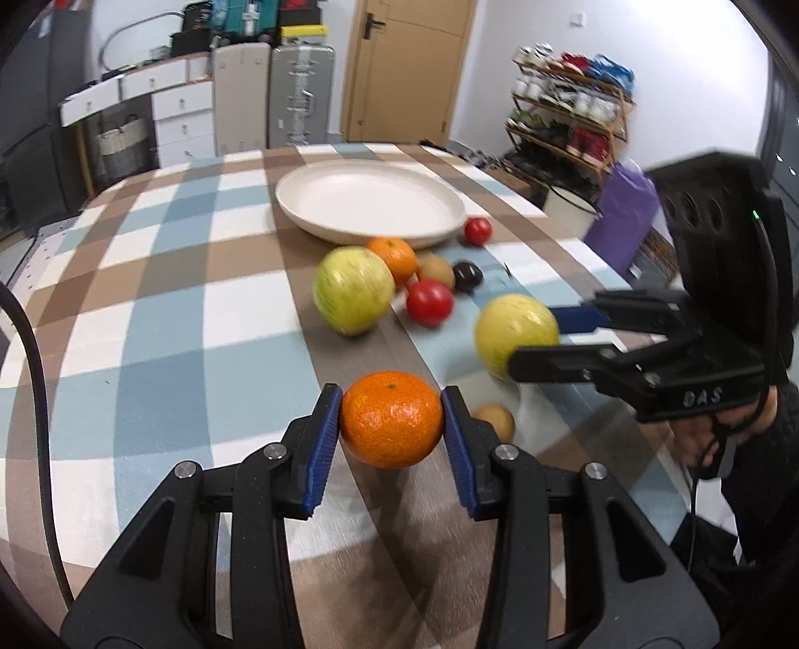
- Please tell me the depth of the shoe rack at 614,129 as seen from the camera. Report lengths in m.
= 0.902
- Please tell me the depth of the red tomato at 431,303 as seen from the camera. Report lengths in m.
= 0.192
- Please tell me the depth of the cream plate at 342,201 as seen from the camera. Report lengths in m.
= 0.321
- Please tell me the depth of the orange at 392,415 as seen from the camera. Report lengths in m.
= 0.101
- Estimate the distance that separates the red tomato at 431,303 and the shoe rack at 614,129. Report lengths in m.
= 1.445
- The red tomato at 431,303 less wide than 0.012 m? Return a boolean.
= false
